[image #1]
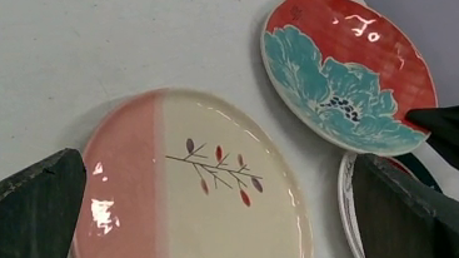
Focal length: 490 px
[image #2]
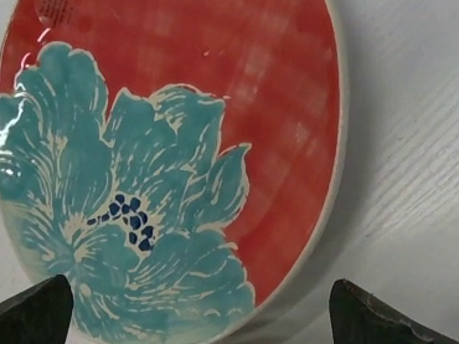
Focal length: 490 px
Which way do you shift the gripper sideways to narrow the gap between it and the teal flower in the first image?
Right.
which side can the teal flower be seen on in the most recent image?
Left.
